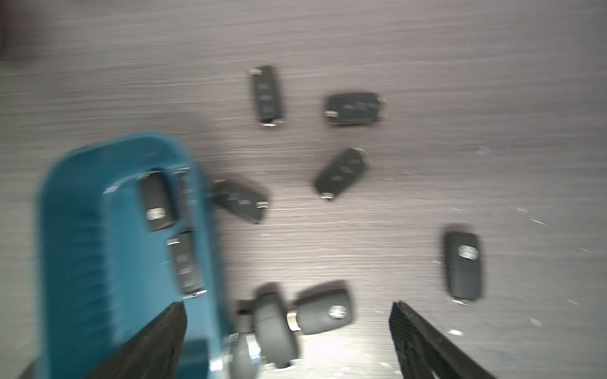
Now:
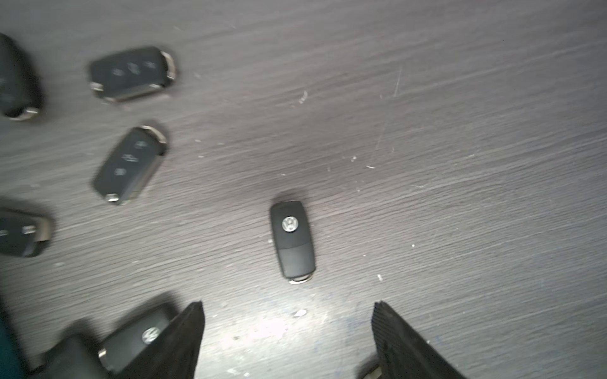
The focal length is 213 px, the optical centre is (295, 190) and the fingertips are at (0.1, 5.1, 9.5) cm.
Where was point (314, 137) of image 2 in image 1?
[487, 185]
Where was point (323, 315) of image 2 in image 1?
[476, 341]
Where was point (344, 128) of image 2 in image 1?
[515, 183]
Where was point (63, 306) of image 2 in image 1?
[261, 268]
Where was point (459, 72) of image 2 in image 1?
out of view
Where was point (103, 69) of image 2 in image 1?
[338, 102]
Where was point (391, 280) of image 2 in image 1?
[546, 327]
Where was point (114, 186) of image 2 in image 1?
[330, 188]
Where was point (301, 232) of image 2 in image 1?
[474, 261]
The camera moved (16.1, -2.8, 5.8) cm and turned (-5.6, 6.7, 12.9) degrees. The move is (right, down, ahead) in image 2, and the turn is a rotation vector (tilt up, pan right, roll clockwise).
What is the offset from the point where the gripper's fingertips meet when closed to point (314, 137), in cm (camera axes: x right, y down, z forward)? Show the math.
Match in image 1: (487, 185)
Lens distortion: small
With the camera's turn undone = (487, 185) rotated by (5.6, -6.7, -12.9) degrees = (441, 129)
Parallax in x = 441 - 314 = 127 px
Pixels from centre = 441 - 295 = 146 px
Depth = (focal length · move right - pixels from centre · move ahead) / parallax = (213 · 16.1 - 146 · 5.8) / 127 = (3429.3 - 846.8) / 127 = 2582.5 / 127 = 20.3 cm
Right of the camera ≈ 1.8 cm
Down from the camera ≈ -4.7 cm
From the fingertips = (right, down, depth) - fingertips = (1.8, -4.7, 20.3) - (0.1, 5.1, 9.5) = (1.7, -9.8, 10.8) cm
Between the fingers? no
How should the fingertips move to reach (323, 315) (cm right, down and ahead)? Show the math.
Match in image 1: (476, 341)
Lens distortion: small
With the camera's turn undone = (476, 341) rotated by (5.6, -6.7, -12.9) degrees = (452, 266)
Parallax in x = 452 - 323 = 129 px
Pixels from centre = 452 - 295 = 157 px
Depth = (focal length · move right - pixels from centre · move ahead) / parallax = (213 · 16.1 - 157 · 5.8) / 129 = (3429.3 - 910.6) / 129 = 2518.7 / 129 = 19.5 cm
Right of the camera ≈ 2.6 cm
Down from the camera ≈ 10.7 cm
From the fingertips = (right, down, depth) - fingertips = (2.6, 10.7, 19.5) - (0.1, 5.1, 9.5) = (2.5, 5.6, 10.0) cm
Between the fingers? no
